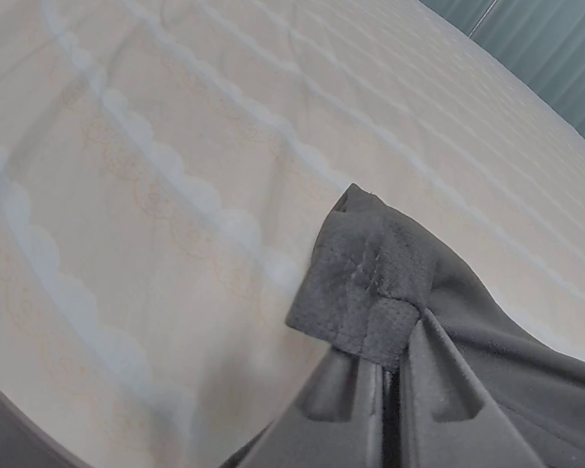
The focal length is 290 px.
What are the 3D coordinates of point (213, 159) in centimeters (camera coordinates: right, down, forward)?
(-4.8, -4.1, 17.2)

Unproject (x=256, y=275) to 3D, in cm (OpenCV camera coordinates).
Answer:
(-1.8, 2.0, 14.8)

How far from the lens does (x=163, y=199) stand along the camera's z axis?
0.495 ft

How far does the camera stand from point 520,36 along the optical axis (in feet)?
2.838

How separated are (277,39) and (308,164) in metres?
0.174

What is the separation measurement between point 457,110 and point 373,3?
0.403 metres

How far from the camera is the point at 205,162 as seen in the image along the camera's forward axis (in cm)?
16.9

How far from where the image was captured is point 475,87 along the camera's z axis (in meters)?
0.437

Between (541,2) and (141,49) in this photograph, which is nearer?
(141,49)

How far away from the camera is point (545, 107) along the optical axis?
700 millimetres

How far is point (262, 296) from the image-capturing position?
14.5cm

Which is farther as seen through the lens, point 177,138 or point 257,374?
point 177,138

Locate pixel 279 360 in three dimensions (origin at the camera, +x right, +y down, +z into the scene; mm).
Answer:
(-8, 56, 133)

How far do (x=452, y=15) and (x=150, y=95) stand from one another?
1538 mm

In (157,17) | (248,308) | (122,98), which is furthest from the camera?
(157,17)

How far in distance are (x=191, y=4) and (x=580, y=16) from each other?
1607 mm

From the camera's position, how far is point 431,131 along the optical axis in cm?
27.2

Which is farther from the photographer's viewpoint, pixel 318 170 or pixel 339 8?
pixel 339 8

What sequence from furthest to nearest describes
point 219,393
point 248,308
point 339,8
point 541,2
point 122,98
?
point 541,2, point 339,8, point 122,98, point 248,308, point 219,393

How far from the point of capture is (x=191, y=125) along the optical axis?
0.179 meters

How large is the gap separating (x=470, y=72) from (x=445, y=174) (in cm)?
45.6

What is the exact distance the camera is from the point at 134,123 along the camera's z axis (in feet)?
0.542

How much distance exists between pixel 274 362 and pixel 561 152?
72.9cm
